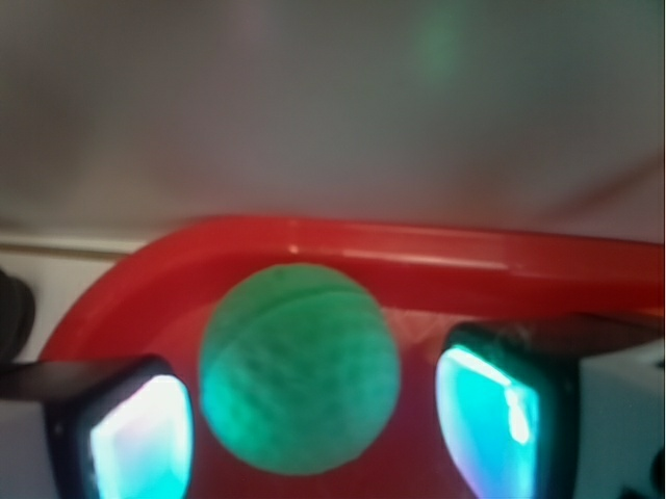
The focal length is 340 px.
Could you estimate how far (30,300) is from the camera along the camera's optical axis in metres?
0.12

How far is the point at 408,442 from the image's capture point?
85 mm

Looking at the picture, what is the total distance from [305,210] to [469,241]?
1.66 inches

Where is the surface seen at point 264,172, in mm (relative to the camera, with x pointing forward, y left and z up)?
(80, 12, 19)

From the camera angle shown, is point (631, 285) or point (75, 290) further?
point (75, 290)

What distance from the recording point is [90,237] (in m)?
0.12

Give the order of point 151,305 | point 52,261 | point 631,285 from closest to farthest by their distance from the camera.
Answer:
point 631,285 < point 151,305 < point 52,261

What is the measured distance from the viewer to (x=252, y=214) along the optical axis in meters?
0.10

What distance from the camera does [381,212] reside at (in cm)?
8.8

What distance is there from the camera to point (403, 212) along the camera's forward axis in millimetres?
86

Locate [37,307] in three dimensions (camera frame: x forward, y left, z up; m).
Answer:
(0.119, 0.102, -0.019)

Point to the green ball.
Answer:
(300, 369)

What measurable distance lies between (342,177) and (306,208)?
0.02 m

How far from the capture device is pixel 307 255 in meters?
0.09

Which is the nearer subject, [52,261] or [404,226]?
[404,226]

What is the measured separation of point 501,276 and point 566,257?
0.02 m

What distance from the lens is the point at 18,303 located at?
4.33 inches
